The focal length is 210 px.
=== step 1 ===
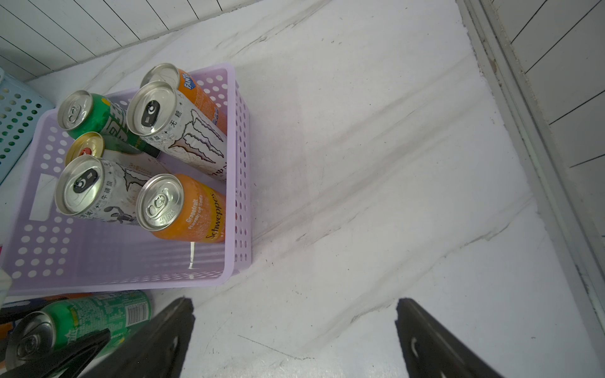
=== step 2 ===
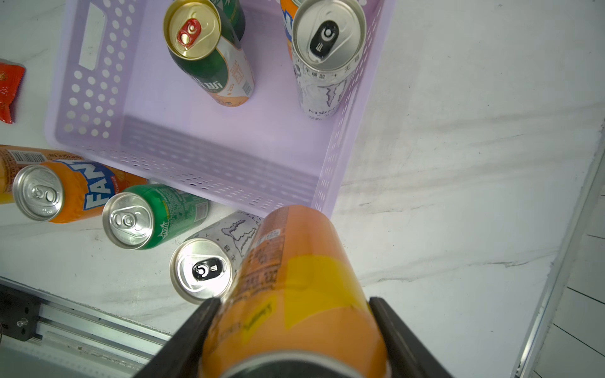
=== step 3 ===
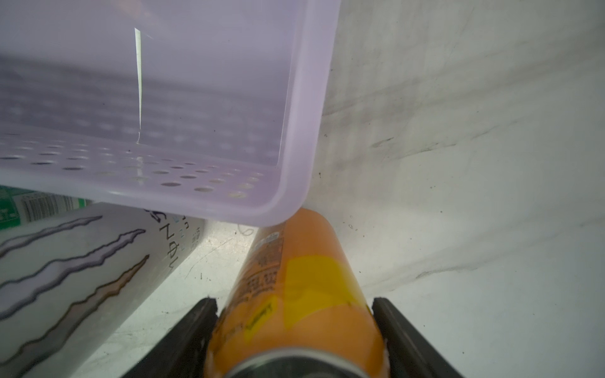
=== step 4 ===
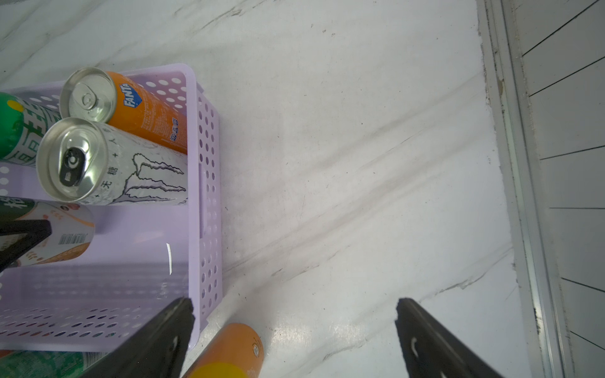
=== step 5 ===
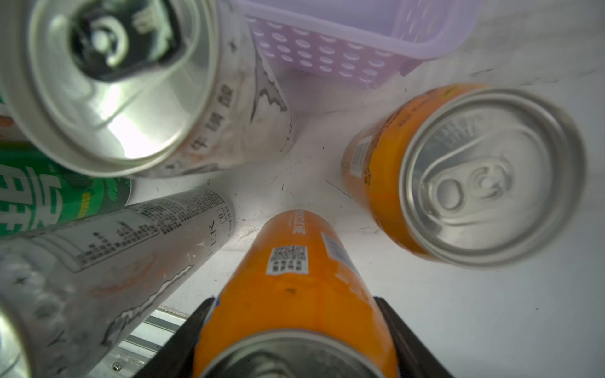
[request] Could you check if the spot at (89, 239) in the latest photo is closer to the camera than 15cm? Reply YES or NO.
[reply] YES.
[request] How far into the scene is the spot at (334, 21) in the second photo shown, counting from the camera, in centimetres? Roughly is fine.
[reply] 16
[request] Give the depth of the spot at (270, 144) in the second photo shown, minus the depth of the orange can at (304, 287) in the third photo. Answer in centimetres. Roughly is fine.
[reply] 23
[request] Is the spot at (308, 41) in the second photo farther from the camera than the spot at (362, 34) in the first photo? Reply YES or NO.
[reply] NO.
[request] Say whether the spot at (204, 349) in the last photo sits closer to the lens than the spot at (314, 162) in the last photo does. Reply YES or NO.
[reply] YES.
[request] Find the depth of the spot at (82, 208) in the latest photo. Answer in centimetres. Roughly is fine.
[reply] 16
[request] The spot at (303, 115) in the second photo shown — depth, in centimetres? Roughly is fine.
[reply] 30
